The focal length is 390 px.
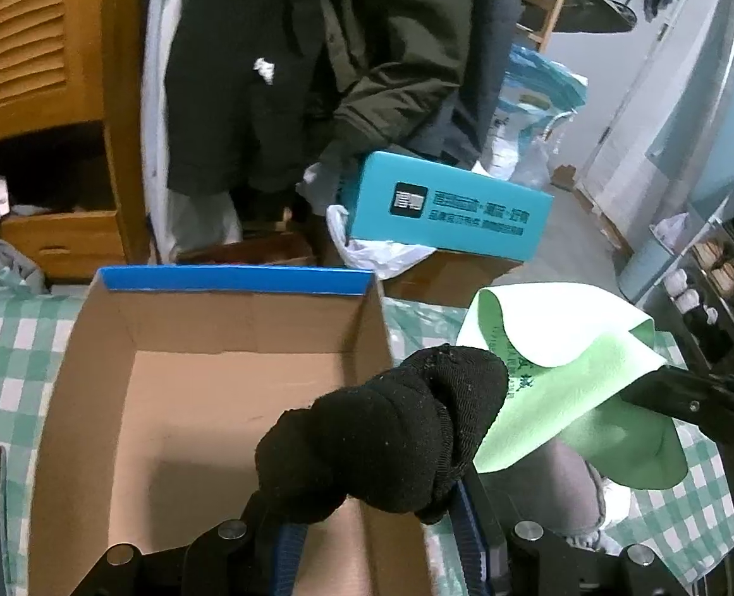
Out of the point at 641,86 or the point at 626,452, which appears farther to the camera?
the point at 641,86

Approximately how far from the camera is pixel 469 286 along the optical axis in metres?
0.743

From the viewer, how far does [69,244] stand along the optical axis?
2.177 feet

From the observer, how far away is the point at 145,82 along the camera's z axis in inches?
18.96

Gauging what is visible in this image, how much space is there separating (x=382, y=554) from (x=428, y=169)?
48.8 cm

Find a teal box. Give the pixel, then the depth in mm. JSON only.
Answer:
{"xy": [444, 215], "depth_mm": 584}

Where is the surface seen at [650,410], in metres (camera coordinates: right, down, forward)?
(0.119, 0.042, 0.125)

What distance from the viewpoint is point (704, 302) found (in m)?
0.927

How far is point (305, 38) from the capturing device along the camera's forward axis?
1.475 feet

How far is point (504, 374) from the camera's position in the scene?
0.115 meters

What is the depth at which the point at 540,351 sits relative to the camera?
0.142m

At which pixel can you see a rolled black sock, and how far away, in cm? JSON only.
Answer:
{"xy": [380, 436], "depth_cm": 8.5}

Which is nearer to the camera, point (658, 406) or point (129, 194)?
point (658, 406)

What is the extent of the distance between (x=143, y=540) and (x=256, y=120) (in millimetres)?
541

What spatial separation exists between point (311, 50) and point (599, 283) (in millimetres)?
1314

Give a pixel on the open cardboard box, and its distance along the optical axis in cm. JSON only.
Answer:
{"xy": [229, 436], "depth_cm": 29.7}

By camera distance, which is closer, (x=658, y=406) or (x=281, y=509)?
(x=281, y=509)

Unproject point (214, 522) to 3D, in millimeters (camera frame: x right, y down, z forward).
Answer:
(-121, 168, 245)

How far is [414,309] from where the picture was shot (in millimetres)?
420

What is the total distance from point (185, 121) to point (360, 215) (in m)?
0.294
